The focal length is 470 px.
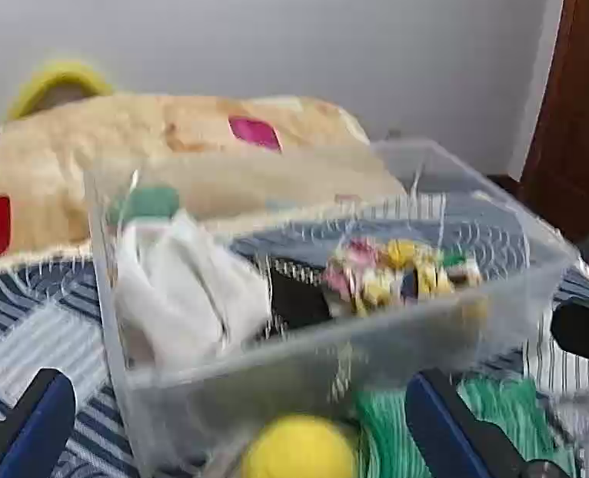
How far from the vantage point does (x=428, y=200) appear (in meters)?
0.366

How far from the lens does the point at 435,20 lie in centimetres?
173.9

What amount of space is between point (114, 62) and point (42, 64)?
23.6 cm

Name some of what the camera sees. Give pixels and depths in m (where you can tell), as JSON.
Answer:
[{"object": "white cloth", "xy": [180, 290], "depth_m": 0.195}, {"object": "yellow ball", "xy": [298, 470], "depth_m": 0.166}, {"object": "floral scrunchie", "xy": [394, 275], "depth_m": 0.239}, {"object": "clear plastic bin", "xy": [509, 290]}]

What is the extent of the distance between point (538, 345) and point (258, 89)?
1491mm

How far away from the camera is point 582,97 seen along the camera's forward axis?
6.172 ft

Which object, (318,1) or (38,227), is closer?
(38,227)

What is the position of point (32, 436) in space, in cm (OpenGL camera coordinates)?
(-5.2, -4.0, -7.8)

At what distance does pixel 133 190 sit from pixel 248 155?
3.12 inches

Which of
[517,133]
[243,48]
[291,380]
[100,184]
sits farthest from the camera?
[517,133]

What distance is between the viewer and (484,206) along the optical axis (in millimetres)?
308

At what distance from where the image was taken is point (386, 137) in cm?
194.9

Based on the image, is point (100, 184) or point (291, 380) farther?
point (100, 184)

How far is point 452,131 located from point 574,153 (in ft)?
2.089

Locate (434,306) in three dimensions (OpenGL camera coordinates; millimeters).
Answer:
(61, -28, -196)

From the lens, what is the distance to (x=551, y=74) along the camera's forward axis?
80.32 inches

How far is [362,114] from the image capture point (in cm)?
184.5

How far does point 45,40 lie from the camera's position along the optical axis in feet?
4.013
